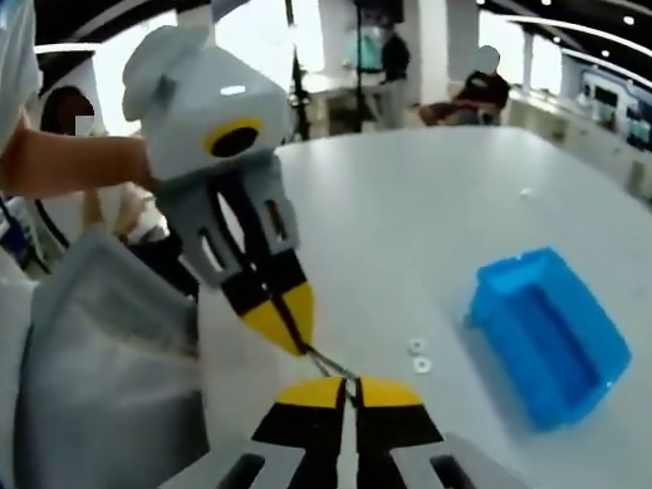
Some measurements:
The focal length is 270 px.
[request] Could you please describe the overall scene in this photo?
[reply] Two grippers with yellow and black tips meet over a pale tabletop, with a thin metallic item between their tips. A few small pale pieces and an open-topped bin rest on the table. People and bright windows can be seen in the room behind.
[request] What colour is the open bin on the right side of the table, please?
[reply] The bin is blue.
[request] Between the container seen at (547, 332) and the surface at (249, 130), which is further from where the shot was taken?
[reply] container seen at (547, 332)
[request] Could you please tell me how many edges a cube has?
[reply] A cube has twelve edges.
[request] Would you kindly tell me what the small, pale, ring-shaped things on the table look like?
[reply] They look like two small washers lying close together.
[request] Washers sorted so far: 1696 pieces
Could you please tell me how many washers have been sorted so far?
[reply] 1696 pieces
